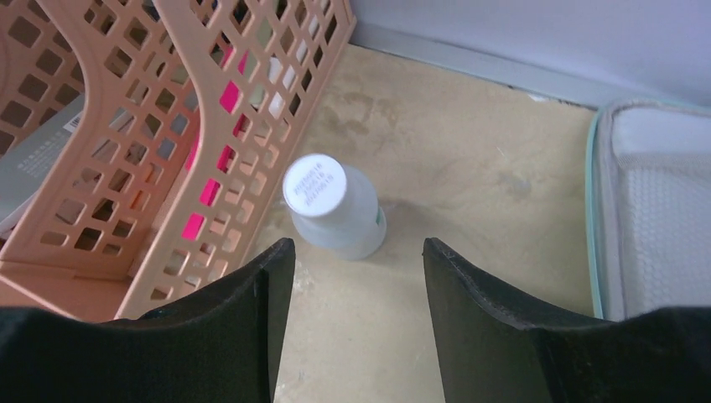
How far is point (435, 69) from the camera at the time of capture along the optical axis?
0.273 metres

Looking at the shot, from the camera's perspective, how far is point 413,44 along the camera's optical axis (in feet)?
0.922

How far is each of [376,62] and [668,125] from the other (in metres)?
0.198

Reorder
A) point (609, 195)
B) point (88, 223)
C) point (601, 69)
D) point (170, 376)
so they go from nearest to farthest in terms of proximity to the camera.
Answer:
point (170, 376), point (609, 195), point (88, 223), point (601, 69)

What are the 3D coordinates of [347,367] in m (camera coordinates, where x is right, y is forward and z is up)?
(-0.009, 0.227, -0.099)

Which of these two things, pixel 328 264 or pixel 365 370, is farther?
pixel 328 264

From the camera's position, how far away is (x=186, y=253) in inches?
8.11

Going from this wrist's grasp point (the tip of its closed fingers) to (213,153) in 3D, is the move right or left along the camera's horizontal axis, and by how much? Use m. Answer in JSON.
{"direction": "left", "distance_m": 0.075}

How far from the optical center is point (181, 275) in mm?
196

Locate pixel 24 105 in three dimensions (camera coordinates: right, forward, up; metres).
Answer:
(-0.218, 0.233, 0.066)

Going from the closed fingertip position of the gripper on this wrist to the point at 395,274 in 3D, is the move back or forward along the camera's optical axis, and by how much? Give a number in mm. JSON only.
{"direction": "forward", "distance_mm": 87}

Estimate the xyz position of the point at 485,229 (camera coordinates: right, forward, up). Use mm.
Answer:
(80, 236, -14)

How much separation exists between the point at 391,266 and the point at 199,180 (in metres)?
0.127

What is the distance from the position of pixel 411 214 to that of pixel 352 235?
0.074m

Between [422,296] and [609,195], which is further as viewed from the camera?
[422,296]

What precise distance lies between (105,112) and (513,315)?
23.5 cm

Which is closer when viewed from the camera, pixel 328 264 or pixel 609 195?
pixel 609 195

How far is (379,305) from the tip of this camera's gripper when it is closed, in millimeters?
97

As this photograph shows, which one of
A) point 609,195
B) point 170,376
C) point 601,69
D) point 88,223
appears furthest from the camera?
point 601,69

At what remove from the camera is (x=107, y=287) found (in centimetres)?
23.2

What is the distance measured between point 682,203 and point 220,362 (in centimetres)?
23.2

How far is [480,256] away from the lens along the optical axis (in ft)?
0.761

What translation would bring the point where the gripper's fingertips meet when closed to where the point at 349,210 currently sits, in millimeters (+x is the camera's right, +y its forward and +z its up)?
(-4, 14, 14)

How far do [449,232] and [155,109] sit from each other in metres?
0.209

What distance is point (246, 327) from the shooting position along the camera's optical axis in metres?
0.087

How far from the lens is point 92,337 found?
4.2 cm

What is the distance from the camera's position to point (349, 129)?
27.0 centimetres
